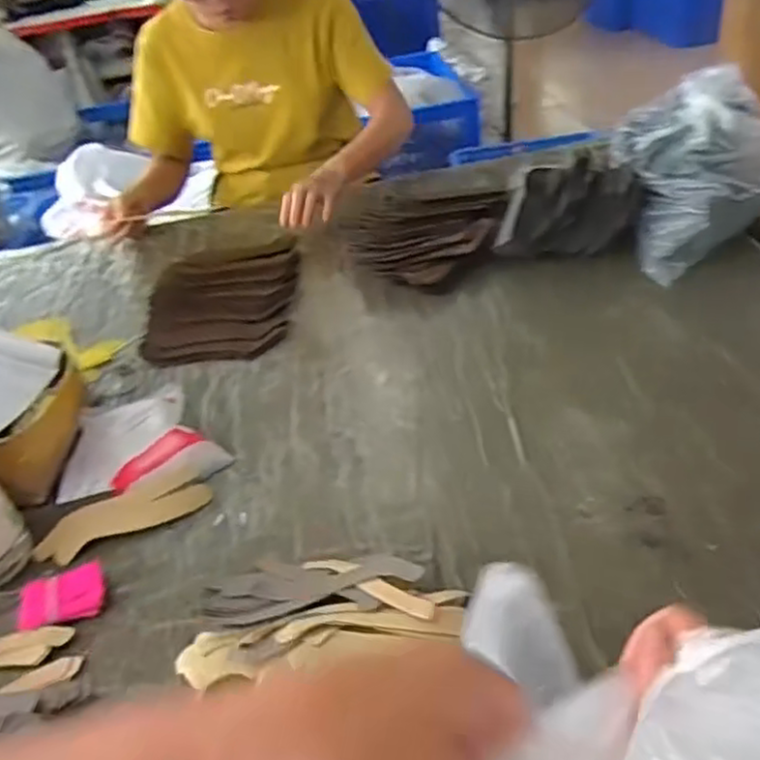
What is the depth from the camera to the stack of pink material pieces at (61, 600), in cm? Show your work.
Opposite edges: (18, 605), (106, 587)
True span parallel to the image plane ≈ 8.2 cm
Apparent span = √((106 - 18)² + (605 - 587)²) = 90 px
Focal length ≈ 700 px
Depth = focal length · true span / apparent span = 700 · 8.2 / 90 = 63.8 cm
